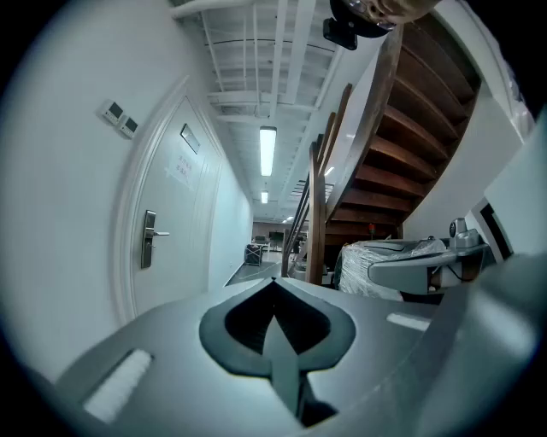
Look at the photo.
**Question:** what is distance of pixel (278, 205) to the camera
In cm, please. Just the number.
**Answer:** 438.4

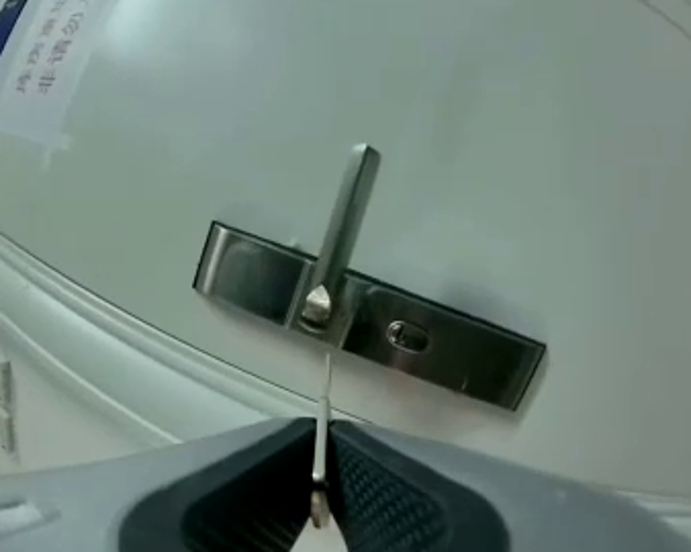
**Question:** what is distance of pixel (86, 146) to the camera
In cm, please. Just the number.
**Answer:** 27.2

